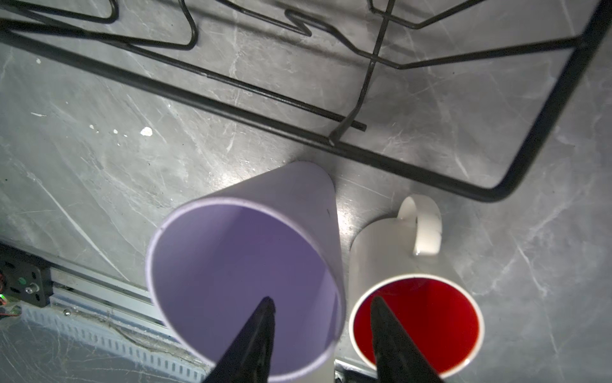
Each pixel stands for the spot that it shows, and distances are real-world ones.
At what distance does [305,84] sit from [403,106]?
83 mm

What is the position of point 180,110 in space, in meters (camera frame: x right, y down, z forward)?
(-0.133, -0.065, 0.203)

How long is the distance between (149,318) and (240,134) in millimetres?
274

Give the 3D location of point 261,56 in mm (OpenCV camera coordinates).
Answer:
(-49, -100, 179)

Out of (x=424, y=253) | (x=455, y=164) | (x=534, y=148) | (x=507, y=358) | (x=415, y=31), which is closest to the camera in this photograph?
(x=534, y=148)

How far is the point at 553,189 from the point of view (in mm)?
179

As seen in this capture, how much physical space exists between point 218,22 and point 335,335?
22.1 cm

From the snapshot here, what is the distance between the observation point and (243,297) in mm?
124

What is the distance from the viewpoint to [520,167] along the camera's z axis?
0.240 feet

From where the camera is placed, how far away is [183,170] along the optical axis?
22.0 centimetres

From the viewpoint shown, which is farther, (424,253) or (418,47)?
(418,47)

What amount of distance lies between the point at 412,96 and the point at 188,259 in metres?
0.184

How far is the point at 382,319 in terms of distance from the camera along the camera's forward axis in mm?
77

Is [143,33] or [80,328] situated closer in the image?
[143,33]

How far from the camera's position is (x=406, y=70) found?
16.8cm

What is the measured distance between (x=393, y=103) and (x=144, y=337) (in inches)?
16.31

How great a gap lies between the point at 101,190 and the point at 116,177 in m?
0.028

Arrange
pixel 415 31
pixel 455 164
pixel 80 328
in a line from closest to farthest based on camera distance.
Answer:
pixel 415 31 → pixel 455 164 → pixel 80 328

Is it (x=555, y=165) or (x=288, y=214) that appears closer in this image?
(x=288, y=214)

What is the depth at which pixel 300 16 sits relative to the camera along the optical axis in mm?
164

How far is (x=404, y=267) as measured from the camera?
134 mm

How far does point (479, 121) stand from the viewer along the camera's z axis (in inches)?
6.78

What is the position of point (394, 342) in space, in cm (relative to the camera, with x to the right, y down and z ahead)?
(2.3, 4.6, 6.7)
